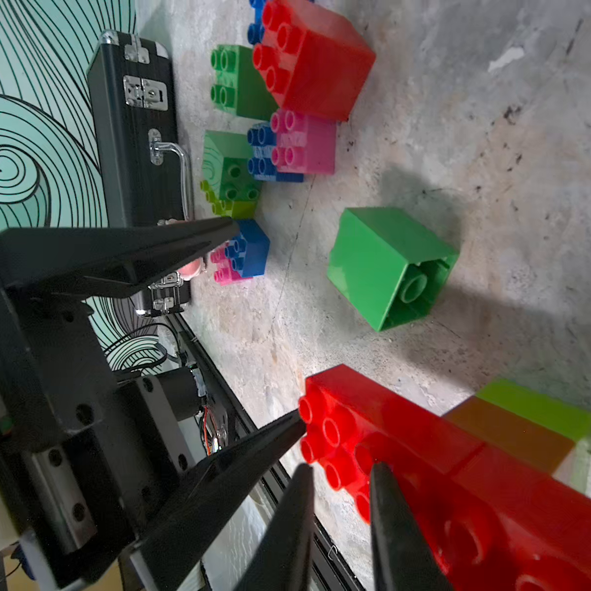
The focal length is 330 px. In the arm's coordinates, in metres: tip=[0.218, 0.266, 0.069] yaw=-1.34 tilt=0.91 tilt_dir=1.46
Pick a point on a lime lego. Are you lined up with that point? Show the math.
Lime lego: at (539, 409)
Where the gripper would land if it went straight down: (360, 467)
Gap right in the image ≈ 0.029 m
Gap up in the image ≈ 0.013 m
Image right, in the arm's axes = (cos(yaw), sin(yaw)) = (cos(-1.34), sin(-1.34)) = (0.229, -0.973)
Image up, in the arm's axes = (-sin(yaw), cos(yaw)) = (0.973, 0.229)
Move = gap right × image right + gap up × image up = 0.029 × (0.229, -0.973) + 0.013 × (0.973, 0.229) = (0.019, -0.025) m
Target = tip + move = (0.218, 0.266) + (0.019, -0.025) = (0.237, 0.241) m
Distance to move = √(0.019² + (-0.025)²) = 0.031 m
Lined up (within 0.02 m)? 0.031 ≥ 0.02, so no
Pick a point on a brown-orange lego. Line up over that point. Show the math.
Brown-orange lego: at (514, 435)
Where the gripper would land if it went straight down: (360, 467)
Gap right in the image ≈ 0.030 m
Gap up in the image ≈ 0.013 m
Image right, in the arm's axes = (cos(yaw), sin(yaw)) = (cos(-1.34), sin(-1.34)) = (0.229, -0.973)
Image up, in the arm's axes = (-sin(yaw), cos(yaw)) = (0.973, 0.229)
Move = gap right × image right + gap up × image up = 0.030 × (0.229, -0.973) + 0.013 × (0.973, 0.229) = (0.020, -0.026) m
Target = tip + move = (0.218, 0.266) + (0.020, -0.026) = (0.238, 0.240) m
Distance to move = √(0.020² + (-0.026)²) = 0.033 m
Lined up to begin with (within 0.02 m)? 0.033 ≥ 0.02, so no
